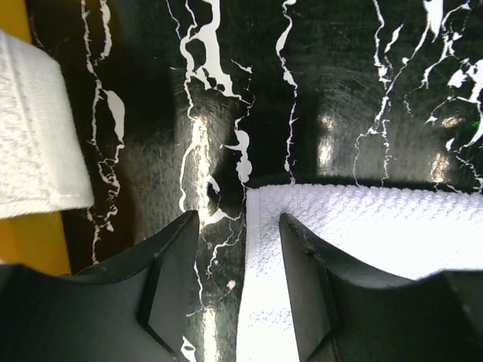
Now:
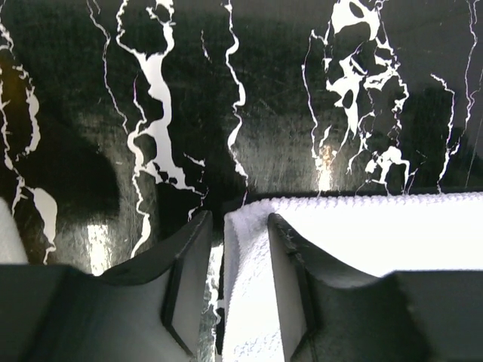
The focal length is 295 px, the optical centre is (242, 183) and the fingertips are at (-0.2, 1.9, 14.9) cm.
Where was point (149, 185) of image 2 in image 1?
[199, 92]
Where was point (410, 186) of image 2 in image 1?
out of view
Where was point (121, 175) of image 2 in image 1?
[175, 80]
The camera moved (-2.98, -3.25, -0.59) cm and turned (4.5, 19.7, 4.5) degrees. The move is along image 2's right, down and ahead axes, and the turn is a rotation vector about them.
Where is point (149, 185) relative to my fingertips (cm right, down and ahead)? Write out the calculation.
Match in image 1: (199, 92)
Lens distortion: small
With the camera's turn undone = (199, 92) rotated by (-4.5, -19.7, -4.5) degrees = (80, 116)
Disparity in x = 80 − 149 = -69 px
Pixels from centre = 80 − 242 = -162 px
Depth = (focal length × move right − pixels from centre × move ahead) ÷ disparity = (295 × (-2.98) − (-162) × (-0.59)) ÷ (-69) = (-879.1 − 95.58) ÷ (-69) = -974.68 ÷ (-69) = 14.1 cm
Right of the camera = (x − centre x) × depth ÷ focal length = (149 − 242) × 14.1 ÷ 295 = -4.4 cm
Down from the camera = (y − centre y) × depth ÷ focal length = (185 − 183) × 14.1 ÷ 295 = 0.1 cm
From the fingertips = (right, down, depth) − fingertips = (-4.4, 0.1, 14.1) − (-0.2, 1.9, 14.9) = (-4.2, -1.8, -0.8) cm
Is that point where the fingertips would close? maybe
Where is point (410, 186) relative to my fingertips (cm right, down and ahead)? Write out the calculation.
Match in image 1: out of view, so can't triangulate
Depth by eye ≈ 18.0 cm
Right of the camera = (x − centre x) × depth ÷ focal length = (410 − 242) × 18.0 ÷ 295 = 10.3 cm
Down from the camera = (y − centre y) × depth ÷ focal length = (186 − 183) × 18.0 ÷ 295 = 0.2 cm
From the fingertips = (right, down, depth) − fingertips = (10.3, 0.2, 18.0) − (-0.2, 1.9, 14.9) = (10.5, -1.7, 3.1) cm
Is that point where the fingertips would close? no
